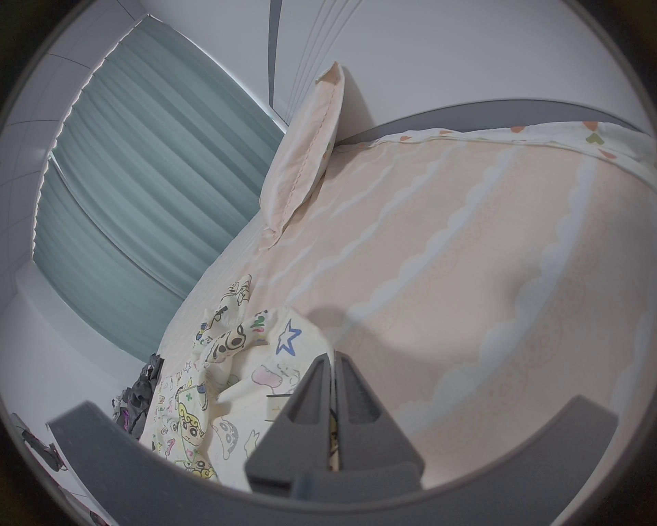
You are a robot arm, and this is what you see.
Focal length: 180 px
Q1. What distance is point (x=223, y=149) from the camera at?
A1. Around 1.107m

Q2. point (x=402, y=175) vs point (x=460, y=214), which is further away
A2. Point (x=402, y=175)

Q3. Tell me how far into the scene point (x=420, y=172) sits, measured from the camera.
A3. Around 0.184m

